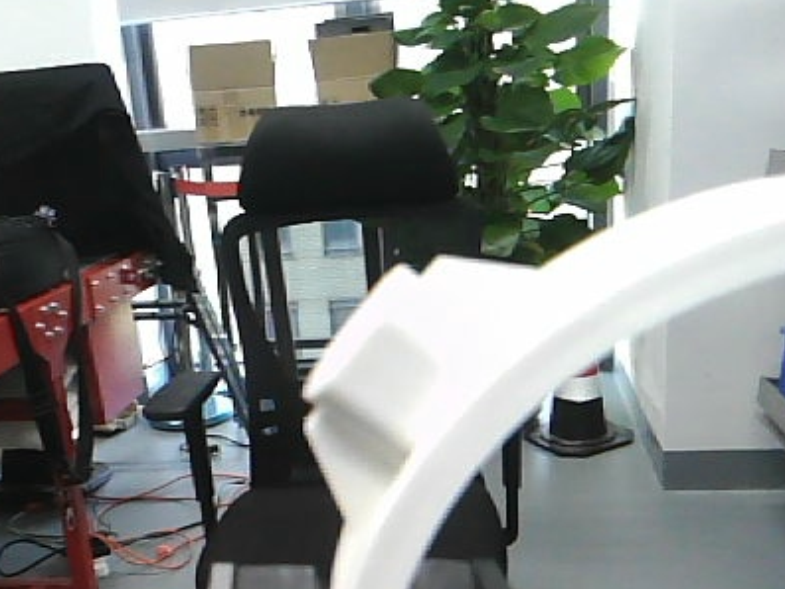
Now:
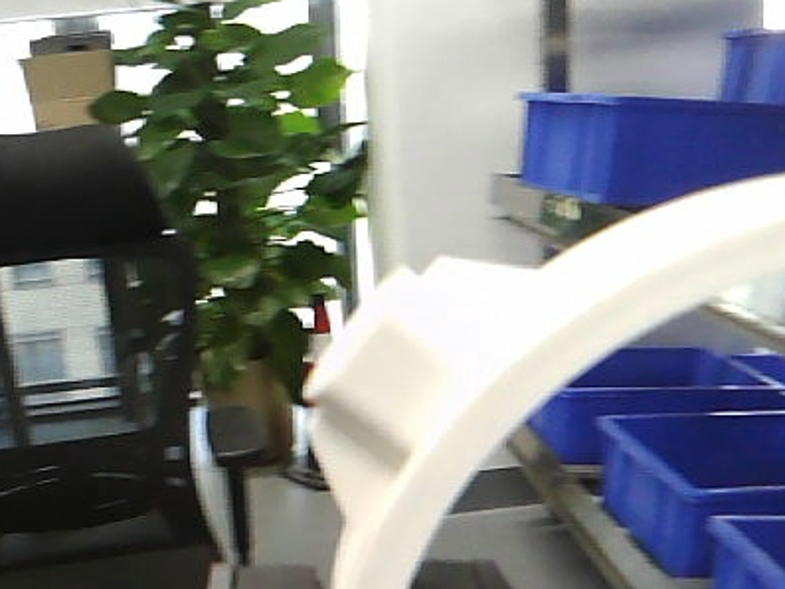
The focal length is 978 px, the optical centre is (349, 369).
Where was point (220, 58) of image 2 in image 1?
[494, 37]
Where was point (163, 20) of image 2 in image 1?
[442, 2]
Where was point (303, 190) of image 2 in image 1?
[561, 166]
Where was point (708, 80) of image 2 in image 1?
out of view
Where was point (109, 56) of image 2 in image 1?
[392, 36]
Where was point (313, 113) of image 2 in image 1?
[577, 91]
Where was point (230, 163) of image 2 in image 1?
[499, 137]
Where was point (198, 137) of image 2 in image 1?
[468, 113]
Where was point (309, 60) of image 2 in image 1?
[579, 38]
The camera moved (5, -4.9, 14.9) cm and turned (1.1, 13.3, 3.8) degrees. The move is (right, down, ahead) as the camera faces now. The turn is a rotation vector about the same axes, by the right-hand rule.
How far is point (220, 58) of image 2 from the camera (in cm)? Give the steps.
Match in image 1: (494, 37)
Lens distortion: small
Without the rotation = (494, 37) rotated by (-1.1, -13.3, -3.8) degrees = (244, 58)
Shift in x = 244 − 220 = 24 px
Pixels from centre = 244 − 349 = -105 px
Depth = (focal length × move right − pixels from centre × move ahead) ÷ shift = (978 × 5 − (-105) × 14.9) ÷ 24 = (4890 − (-1564.5)) ÷ 24 = 6454.5 ÷ 24 = 268.9 cm
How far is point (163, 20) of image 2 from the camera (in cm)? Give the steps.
Match in image 1: (442, 2)
Lens distortion: small
Without the rotation = (442, 2) rotated by (-1.1, -13.3, -3.8) degrees = (190, 23)
Shift in x = 190 − 163 = 27 px
Pixels from centre = 190 − 349 = -159 px
Depth = (focal length × move right − pixels from centre × move ahead) ÷ shift = (978 × 5 − (-159) × 14.9) ÷ 27 = (4890 − (-2369.1)) ÷ 27 = 7259.1 ÷ 27 = 268.9 cm
